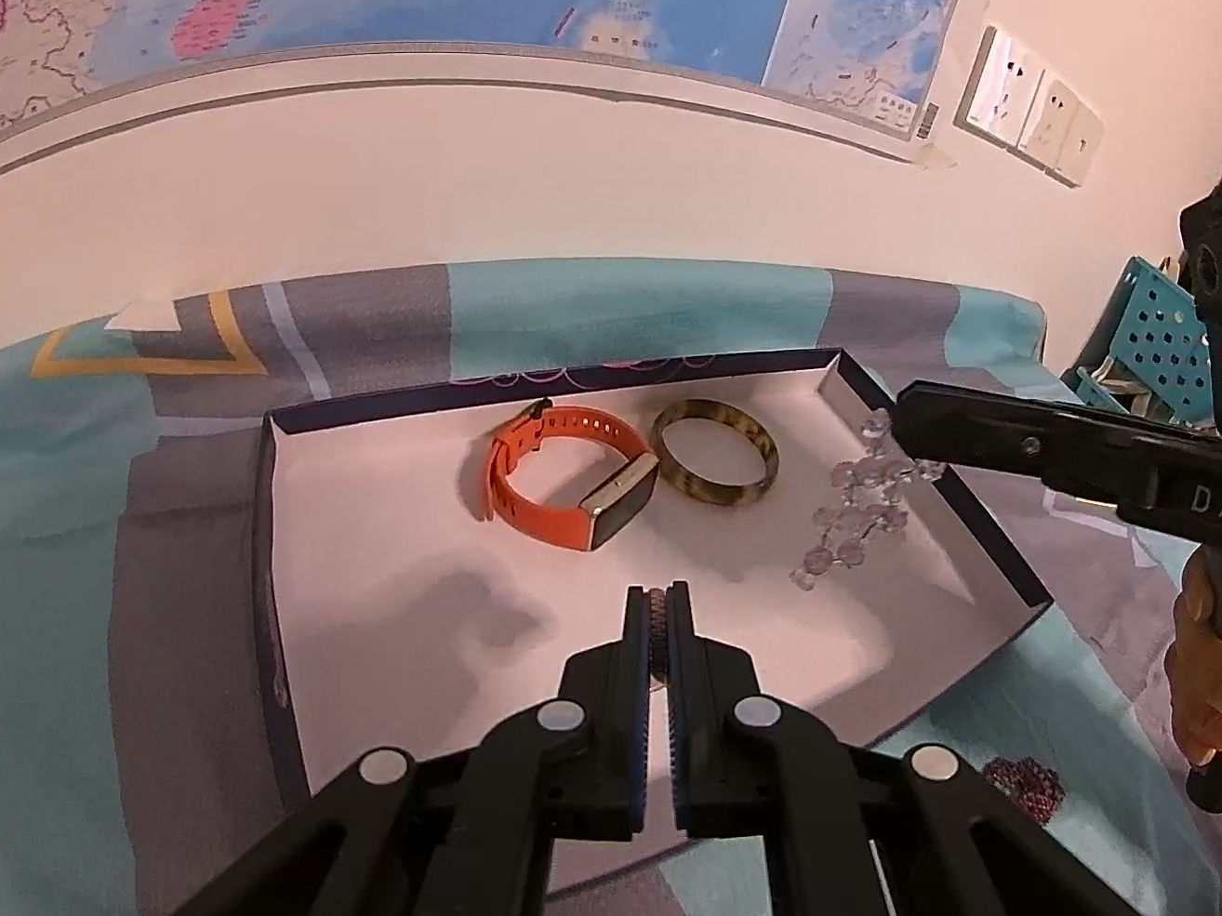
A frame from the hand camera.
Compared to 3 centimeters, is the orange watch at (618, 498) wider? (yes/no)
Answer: Yes.
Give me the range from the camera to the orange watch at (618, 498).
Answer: 20.8 centimeters.
